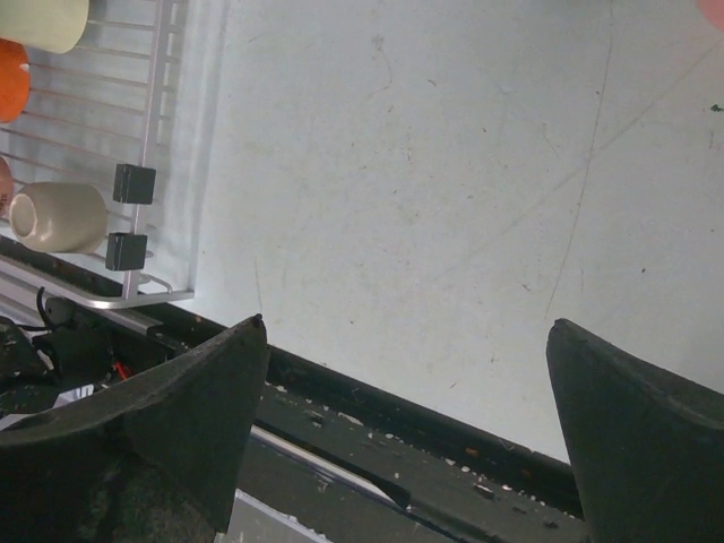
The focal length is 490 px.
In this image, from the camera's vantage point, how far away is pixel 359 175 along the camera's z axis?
0.39 meters

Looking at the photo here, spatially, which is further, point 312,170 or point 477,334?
point 312,170

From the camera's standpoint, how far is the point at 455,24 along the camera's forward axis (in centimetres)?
34.2

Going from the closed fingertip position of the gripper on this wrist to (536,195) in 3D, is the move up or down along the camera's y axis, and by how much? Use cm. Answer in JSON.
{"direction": "up", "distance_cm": 7.0}

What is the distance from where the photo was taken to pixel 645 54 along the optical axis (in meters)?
0.28

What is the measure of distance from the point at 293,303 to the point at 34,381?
0.802 ft

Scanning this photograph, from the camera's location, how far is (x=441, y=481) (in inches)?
14.96

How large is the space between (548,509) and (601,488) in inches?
11.06

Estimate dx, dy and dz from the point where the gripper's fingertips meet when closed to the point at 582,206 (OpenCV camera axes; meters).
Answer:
(0.133, -0.060, 0.163)

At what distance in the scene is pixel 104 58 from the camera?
1.719 feet

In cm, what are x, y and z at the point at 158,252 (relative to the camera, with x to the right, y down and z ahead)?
(-20.3, -1.9, 51.4)

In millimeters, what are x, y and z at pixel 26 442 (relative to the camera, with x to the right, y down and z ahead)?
(-40, 21, 63)

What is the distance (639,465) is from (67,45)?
1.836 feet

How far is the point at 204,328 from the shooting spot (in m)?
0.50

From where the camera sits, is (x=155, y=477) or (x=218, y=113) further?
(x=218, y=113)

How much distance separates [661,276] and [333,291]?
0.25 m

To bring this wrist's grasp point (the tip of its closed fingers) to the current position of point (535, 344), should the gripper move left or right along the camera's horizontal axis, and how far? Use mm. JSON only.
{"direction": "right", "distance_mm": 110}

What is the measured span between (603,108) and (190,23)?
1.225 ft

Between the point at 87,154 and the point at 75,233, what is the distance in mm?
142

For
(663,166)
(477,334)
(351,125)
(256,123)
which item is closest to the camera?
(663,166)

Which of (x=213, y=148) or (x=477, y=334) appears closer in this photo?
(x=477, y=334)

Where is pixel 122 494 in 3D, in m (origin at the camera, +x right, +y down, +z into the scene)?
(-0.036, 0.034, 0.078)

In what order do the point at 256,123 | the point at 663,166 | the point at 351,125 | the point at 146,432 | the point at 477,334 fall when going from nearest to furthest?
the point at 146,432 < the point at 663,166 < the point at 477,334 < the point at 351,125 < the point at 256,123

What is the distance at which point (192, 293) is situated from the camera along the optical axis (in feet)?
1.62

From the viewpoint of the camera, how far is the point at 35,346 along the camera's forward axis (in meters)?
0.49

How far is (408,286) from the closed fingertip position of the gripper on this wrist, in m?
0.23

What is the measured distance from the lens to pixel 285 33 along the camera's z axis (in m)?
0.41
